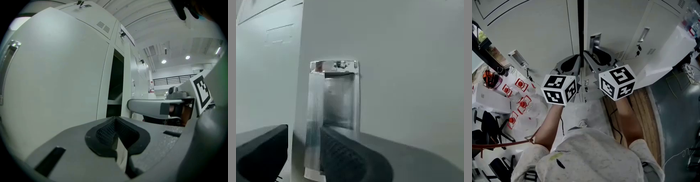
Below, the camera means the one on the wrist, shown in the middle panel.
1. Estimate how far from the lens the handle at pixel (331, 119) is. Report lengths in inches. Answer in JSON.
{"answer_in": 4.5}
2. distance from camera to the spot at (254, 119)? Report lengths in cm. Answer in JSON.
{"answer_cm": 17.7}
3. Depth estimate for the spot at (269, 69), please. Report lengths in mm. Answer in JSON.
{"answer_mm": 180}
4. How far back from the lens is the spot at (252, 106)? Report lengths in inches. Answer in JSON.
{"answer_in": 7.1}
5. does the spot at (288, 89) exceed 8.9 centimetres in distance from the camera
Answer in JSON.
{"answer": true}
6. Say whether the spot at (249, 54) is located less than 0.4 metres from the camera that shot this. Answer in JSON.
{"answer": true}
